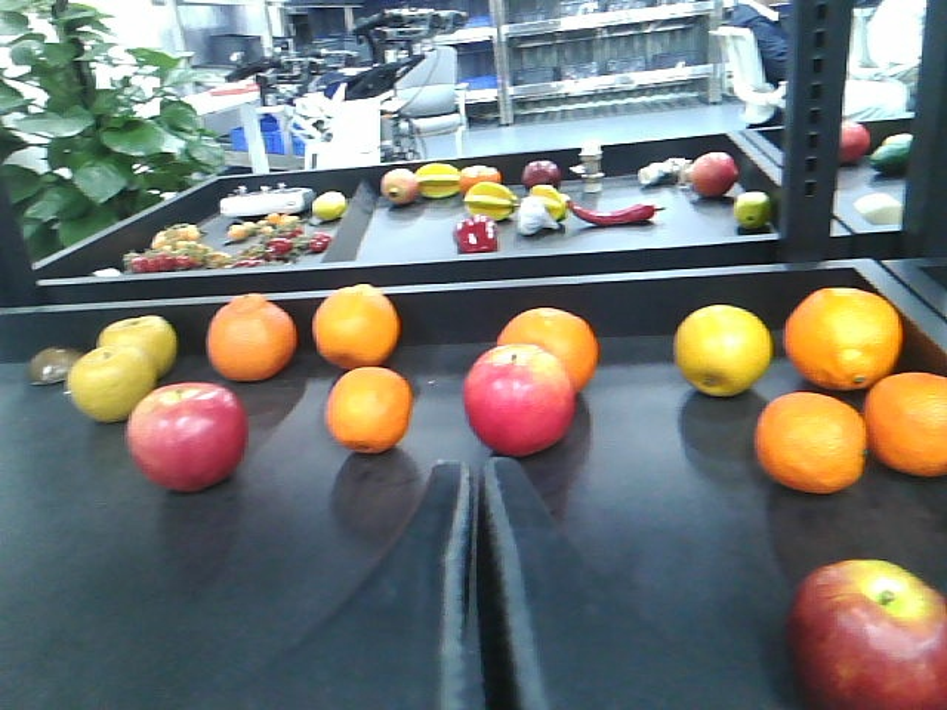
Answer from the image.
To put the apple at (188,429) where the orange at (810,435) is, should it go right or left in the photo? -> right
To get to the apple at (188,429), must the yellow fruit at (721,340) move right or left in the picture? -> left
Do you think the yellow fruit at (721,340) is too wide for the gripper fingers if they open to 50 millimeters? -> yep
